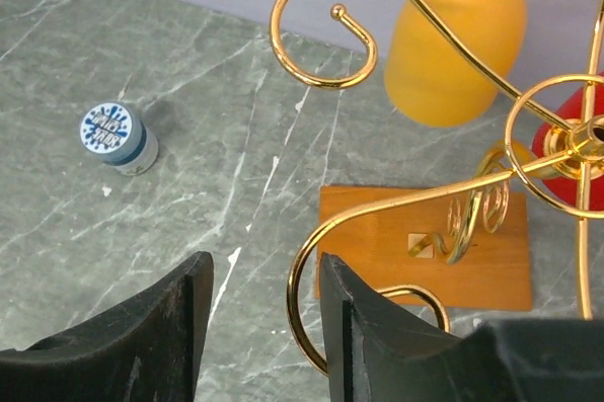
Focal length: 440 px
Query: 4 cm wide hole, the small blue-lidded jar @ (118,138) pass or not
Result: No.
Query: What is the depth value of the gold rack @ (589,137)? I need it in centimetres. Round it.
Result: 15 cm.
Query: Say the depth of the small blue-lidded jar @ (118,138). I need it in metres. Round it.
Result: 0.46 m.
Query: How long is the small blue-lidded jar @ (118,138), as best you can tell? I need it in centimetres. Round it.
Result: 9 cm.
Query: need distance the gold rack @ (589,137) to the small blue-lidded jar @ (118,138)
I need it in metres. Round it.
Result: 0.42 m.
